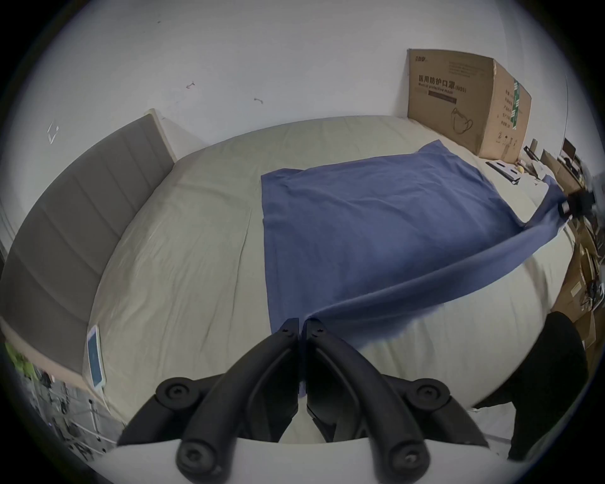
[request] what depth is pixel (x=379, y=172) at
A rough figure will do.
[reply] 389 millimetres
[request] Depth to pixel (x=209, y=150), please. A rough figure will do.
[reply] 765 millimetres
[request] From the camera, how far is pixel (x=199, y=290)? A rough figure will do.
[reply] 251 millimetres
